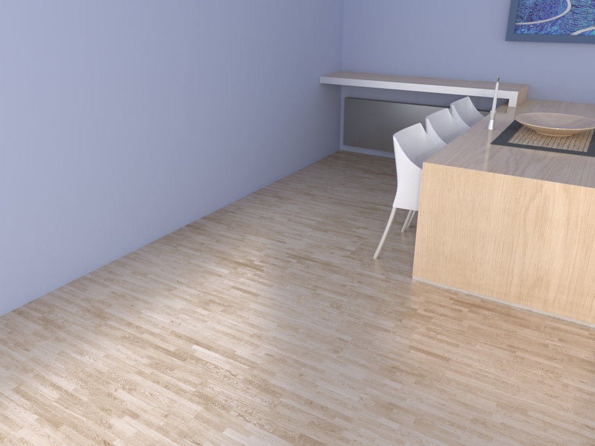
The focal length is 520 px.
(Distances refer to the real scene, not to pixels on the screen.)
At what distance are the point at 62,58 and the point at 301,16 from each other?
2.42 m

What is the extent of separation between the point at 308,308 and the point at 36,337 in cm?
137

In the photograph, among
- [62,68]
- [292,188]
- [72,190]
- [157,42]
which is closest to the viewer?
[62,68]

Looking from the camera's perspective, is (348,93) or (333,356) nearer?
(333,356)

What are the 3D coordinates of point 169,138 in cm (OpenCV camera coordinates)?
(-86, -57, 349)

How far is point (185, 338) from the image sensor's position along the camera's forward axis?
252 centimetres

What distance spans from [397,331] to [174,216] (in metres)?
1.87

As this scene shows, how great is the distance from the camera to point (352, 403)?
6.94 ft

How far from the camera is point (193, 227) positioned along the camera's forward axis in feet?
12.4

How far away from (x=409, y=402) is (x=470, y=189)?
1.16 m

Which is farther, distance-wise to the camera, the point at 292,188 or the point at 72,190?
the point at 292,188

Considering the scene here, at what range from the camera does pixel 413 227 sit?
12.3 feet

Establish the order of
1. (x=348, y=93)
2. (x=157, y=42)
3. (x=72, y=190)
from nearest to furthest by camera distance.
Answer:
(x=72, y=190) < (x=157, y=42) < (x=348, y=93)

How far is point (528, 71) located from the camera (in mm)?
4451

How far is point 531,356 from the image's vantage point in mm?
2388

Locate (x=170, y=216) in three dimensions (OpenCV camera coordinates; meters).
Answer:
(-0.90, -0.05, 3.65)

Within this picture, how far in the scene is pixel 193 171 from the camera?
3.76m

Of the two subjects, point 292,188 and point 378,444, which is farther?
point 292,188

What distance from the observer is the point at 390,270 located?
3.16 m

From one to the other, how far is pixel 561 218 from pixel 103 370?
7.43 ft

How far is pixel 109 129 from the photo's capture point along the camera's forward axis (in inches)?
120

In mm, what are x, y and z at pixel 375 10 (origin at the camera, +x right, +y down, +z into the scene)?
(750, -2052, 4980)

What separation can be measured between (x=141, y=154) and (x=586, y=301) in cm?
268
